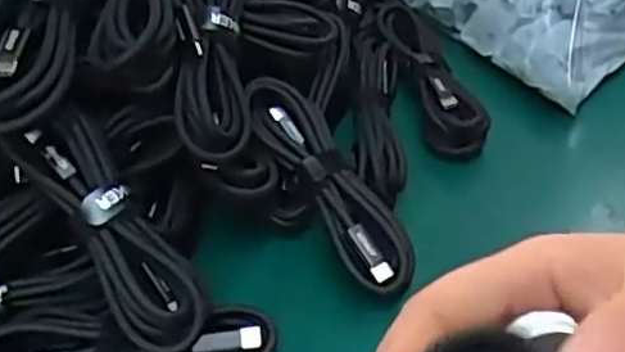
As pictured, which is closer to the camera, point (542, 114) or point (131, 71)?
point (131, 71)

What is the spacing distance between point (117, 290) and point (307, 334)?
8.1cm

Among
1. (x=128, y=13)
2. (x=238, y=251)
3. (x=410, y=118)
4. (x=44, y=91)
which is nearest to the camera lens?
(x=44, y=91)

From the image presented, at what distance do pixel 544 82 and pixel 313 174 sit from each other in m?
0.144

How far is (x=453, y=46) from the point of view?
1.435 ft

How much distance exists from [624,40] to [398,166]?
166 mm

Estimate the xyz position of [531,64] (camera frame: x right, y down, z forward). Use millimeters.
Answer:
(116, -59, 394)

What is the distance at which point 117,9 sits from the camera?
0.999 feet

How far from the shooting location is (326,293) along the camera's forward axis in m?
0.327

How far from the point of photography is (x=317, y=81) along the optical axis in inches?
14.20

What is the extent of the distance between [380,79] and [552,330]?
0.228m

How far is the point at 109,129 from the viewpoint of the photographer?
0.312m

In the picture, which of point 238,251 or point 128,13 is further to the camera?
point 238,251

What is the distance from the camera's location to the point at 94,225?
28.9cm

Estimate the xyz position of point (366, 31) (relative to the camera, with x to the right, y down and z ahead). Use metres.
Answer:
(0.031, -0.082, 0.428)

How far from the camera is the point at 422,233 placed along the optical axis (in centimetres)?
41.8

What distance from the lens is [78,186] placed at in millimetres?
294

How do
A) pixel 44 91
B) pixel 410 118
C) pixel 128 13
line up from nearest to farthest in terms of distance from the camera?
pixel 44 91 < pixel 128 13 < pixel 410 118

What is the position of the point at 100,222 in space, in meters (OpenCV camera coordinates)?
(-0.081, 0.018, 0.289)

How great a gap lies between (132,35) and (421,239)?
0.203m

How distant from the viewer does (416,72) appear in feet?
1.334

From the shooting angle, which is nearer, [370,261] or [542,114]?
[370,261]

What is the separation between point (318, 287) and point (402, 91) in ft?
0.423
